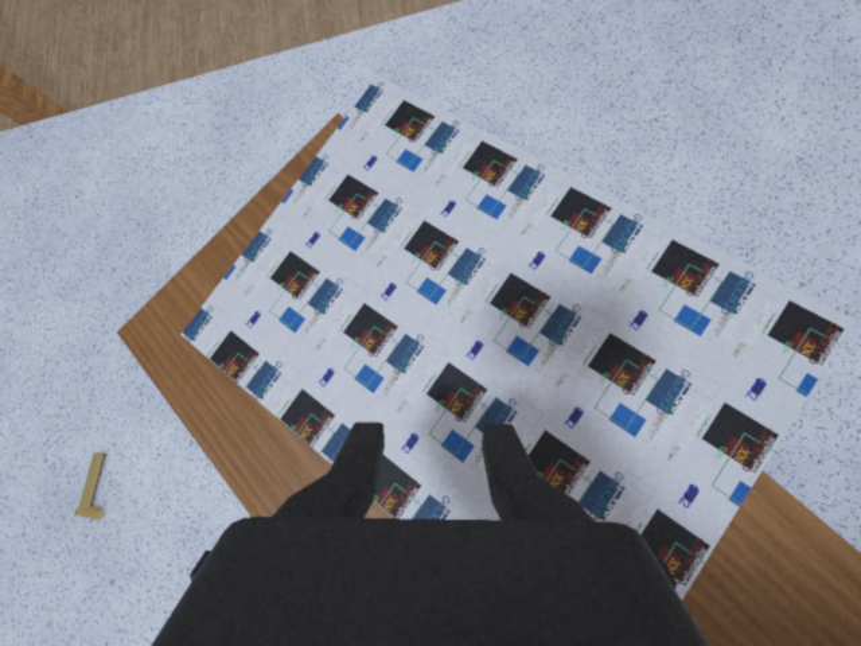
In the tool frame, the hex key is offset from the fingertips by 20.3 cm to the left, 9.5 cm down and 8.6 cm forward.
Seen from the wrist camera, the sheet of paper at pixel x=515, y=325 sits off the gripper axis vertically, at 0.4 cm up.
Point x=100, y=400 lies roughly 24.6 cm from the fingertips.
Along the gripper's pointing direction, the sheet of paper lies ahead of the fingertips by 9.9 cm.
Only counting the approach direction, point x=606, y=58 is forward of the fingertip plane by 17.3 cm.
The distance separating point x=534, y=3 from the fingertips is 28.4 cm.
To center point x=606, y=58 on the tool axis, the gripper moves 10.4 cm to the right and 15.1 cm up.
